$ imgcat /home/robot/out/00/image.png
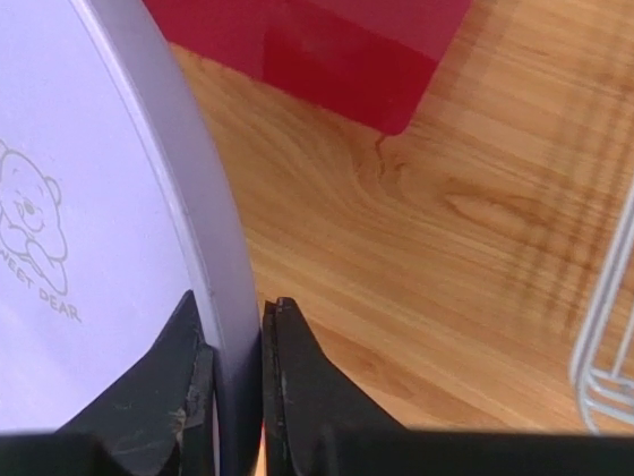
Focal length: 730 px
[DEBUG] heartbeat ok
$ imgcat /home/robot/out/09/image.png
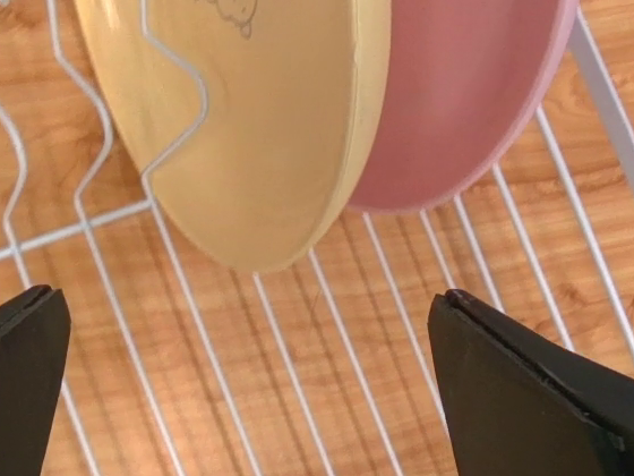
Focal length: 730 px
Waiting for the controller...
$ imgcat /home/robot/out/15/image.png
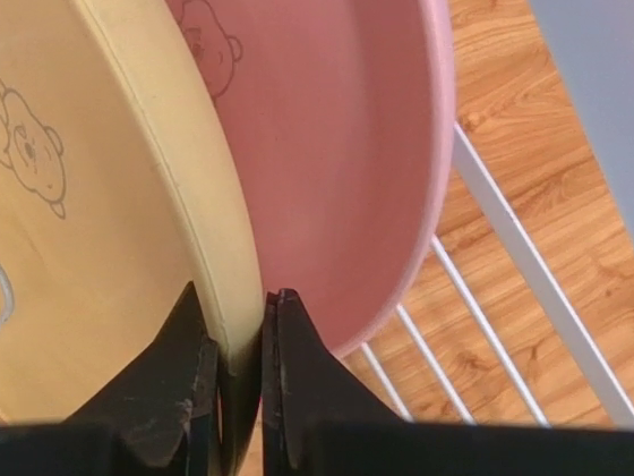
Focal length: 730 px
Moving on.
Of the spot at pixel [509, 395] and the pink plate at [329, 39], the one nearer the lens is the pink plate at [329, 39].
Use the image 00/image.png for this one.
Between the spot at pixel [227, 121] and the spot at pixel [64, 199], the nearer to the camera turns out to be the spot at pixel [64, 199].
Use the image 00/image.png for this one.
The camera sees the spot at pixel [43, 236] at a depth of 19 centimeters.
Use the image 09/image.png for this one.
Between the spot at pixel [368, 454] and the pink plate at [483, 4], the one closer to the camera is the pink plate at [483, 4].
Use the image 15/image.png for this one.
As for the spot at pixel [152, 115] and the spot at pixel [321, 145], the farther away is the spot at pixel [321, 145].
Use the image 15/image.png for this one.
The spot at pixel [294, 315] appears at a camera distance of 12 centimeters.
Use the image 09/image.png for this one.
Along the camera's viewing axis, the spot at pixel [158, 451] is 31 centimeters out.
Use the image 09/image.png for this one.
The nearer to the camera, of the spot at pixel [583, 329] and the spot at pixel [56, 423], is the spot at pixel [56, 423].
